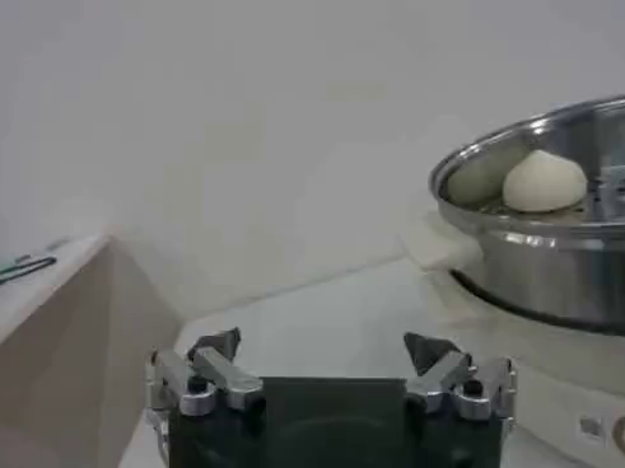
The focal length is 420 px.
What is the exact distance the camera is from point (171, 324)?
80.7 cm

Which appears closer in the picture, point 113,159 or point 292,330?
point 292,330

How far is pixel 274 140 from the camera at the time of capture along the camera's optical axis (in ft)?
2.217

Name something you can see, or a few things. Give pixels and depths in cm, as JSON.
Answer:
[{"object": "steamer", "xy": [586, 268], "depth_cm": 23.9}]

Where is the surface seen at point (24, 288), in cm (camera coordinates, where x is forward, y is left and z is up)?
(57.0, 40.0, -7.5)

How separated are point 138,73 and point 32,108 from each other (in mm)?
193

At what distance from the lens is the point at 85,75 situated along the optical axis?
0.650 metres

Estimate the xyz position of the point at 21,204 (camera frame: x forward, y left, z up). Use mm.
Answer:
(731, 520, 53)

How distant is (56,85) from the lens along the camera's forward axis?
0.657m

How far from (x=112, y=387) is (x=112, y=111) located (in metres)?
0.564

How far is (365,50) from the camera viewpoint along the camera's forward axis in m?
0.626

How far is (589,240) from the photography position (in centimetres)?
23.0

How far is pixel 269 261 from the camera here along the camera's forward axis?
75.1cm

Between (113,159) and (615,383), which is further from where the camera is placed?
(113,159)

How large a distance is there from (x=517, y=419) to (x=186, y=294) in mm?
591

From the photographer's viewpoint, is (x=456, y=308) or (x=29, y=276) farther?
(x=29, y=276)

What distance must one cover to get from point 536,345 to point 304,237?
1.551 ft

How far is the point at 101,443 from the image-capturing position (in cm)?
91.8
